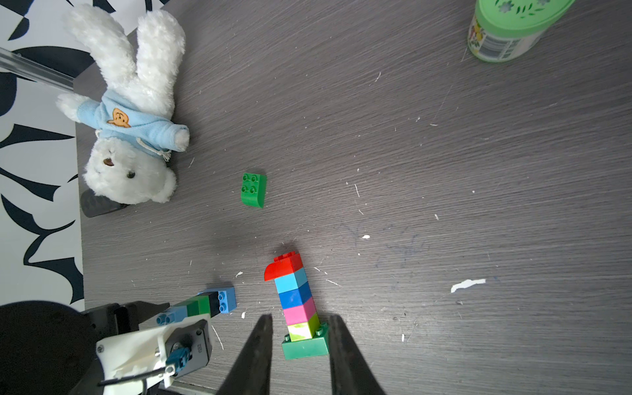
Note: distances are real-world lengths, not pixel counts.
Distance from the point at (537, 192) to the point at (456, 115)?
4 inches
I'd like the distance from the camera to the point at (161, 155).
16 inches
Quick one: depth of the point at (537, 192)?
8 inches
